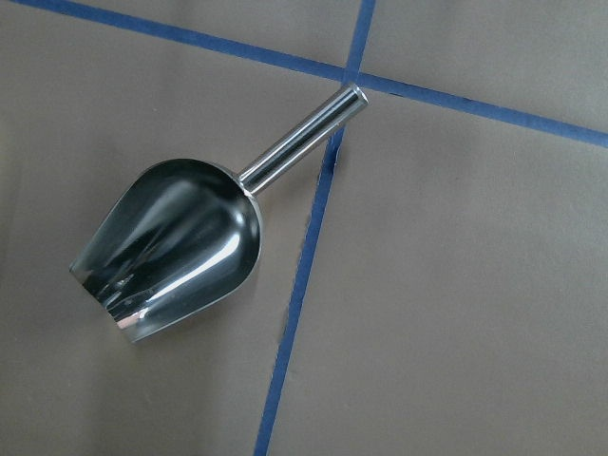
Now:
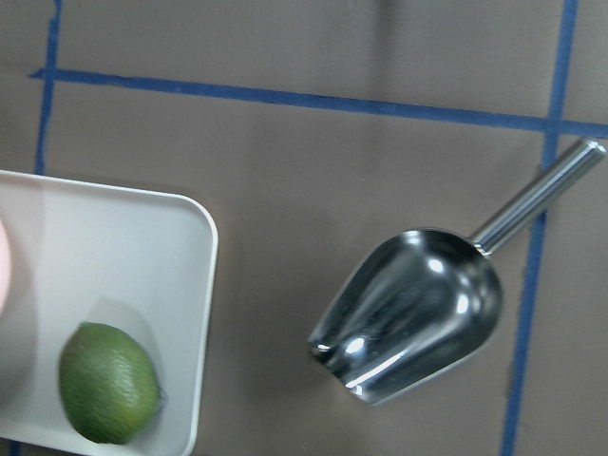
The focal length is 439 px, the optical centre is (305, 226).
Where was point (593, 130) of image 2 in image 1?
[387, 85]
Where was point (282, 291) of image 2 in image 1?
[60, 217]
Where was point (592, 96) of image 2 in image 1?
[389, 52]
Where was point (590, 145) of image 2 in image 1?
[354, 91]
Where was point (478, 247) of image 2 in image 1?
[240, 183]
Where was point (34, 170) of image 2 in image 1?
out of view
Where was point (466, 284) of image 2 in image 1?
[238, 222]
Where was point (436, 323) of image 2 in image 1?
[207, 257]
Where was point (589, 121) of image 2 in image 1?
[383, 77]
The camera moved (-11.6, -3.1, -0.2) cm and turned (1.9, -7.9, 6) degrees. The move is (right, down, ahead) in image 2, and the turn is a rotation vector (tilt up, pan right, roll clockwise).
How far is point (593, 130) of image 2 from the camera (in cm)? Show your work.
Same point in image 1: (387, 85)
Lens distortion: small
Without the rotation = (387, 85) rotated by (-1.9, 7.9, -6) degrees = (435, 85)
Disparity in x = 435 − 593 = -158 px
Pixels from centre = 435 − 305 = 130 px
Depth = (focal length × move right − pixels from centre × move ahead) ÷ disparity = (439 × (-11.6) − 130 × (-0.2)) ÷ (-158) = (-5092.4 − (-26)) ÷ (-158) = -5066.4 ÷ (-158) = 32.1 cm
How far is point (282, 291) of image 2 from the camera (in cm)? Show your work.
Same point in image 1: (60, 217)
Lens distortion: small
Without the rotation = (60, 217) rotated by (-1.9, 7.9, -6) degrees = (135, 253)
Disparity in x = 135 − 282 = -147 px
Pixels from centre = 135 − 305 = -170 px
Depth = (focal length × move right − pixels from centre × move ahead) ÷ disparity = (439 × (-11.6) − (-170) × (-0.2)) ÷ (-147) = (-5092.4 − 34) ÷ (-147) = -5126.4 ÷ (-147) = 34.9 cm
